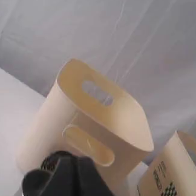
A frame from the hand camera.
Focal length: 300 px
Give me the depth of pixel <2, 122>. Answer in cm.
53 cm.
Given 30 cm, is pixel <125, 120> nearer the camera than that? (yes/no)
No.
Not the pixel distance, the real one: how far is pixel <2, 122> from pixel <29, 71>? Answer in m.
0.27 m.
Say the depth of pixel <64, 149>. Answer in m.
0.42 m.
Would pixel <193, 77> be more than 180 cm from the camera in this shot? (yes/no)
No.
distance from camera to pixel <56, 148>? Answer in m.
0.42 m.
